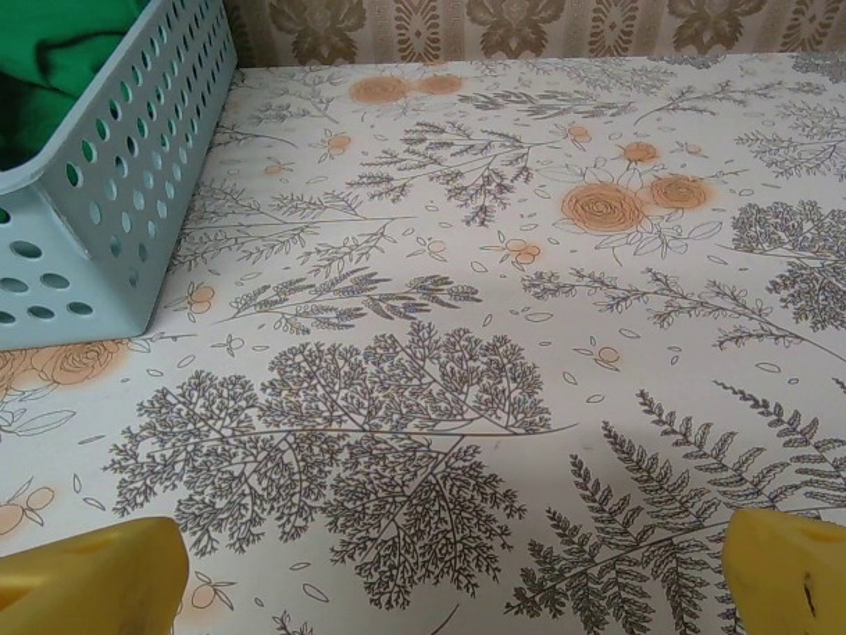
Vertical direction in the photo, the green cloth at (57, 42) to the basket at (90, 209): down.
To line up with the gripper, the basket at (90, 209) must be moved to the right in this image.
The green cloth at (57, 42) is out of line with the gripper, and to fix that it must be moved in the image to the right.
